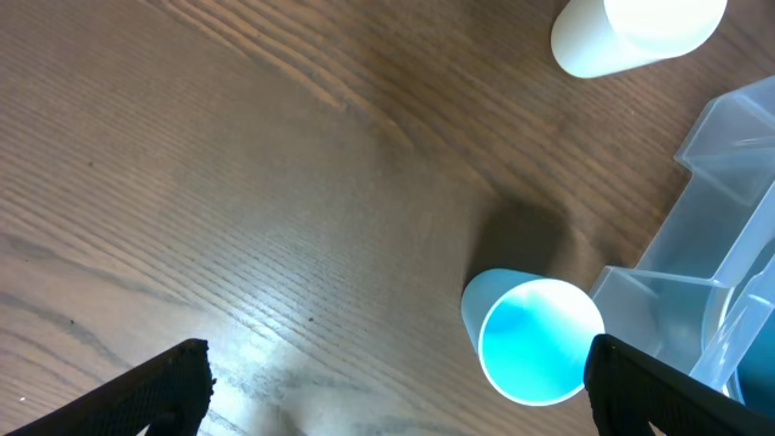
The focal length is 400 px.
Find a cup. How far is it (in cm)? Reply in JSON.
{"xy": [614, 35], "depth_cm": 22.3}
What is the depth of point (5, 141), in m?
0.275
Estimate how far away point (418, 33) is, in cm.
29.4
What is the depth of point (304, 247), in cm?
29.8
